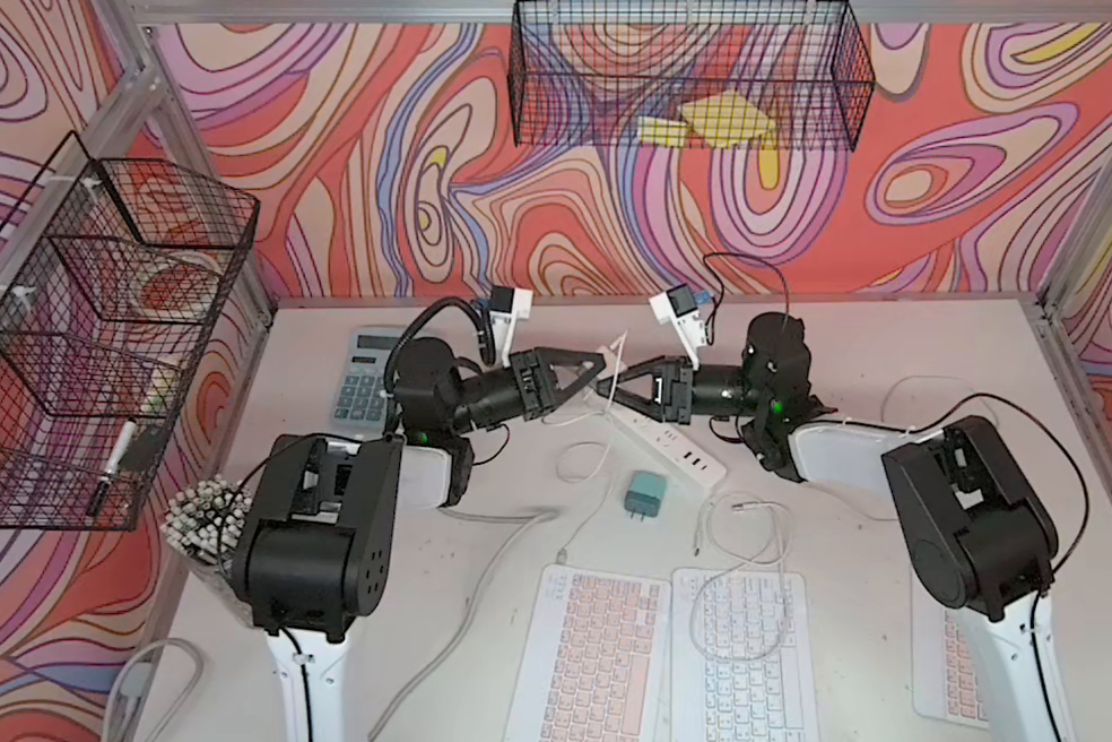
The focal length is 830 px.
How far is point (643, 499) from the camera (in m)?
1.00
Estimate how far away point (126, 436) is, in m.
0.76
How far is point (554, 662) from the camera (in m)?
0.89
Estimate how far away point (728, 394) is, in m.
0.88
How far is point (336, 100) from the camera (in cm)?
102.2
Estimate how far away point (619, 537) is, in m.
0.99
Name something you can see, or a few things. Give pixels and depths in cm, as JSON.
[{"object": "teal USB charger", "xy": [644, 493], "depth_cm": 99.9}, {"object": "clear cup of pens", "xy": [205, 522], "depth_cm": 78.6}, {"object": "yellow sticky notes", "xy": [721, 119], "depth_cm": 93.3}, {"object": "blue calculator", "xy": [368, 352], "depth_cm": 114.4}]
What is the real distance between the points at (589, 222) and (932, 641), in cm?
69.3
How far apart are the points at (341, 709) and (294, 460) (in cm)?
18.4
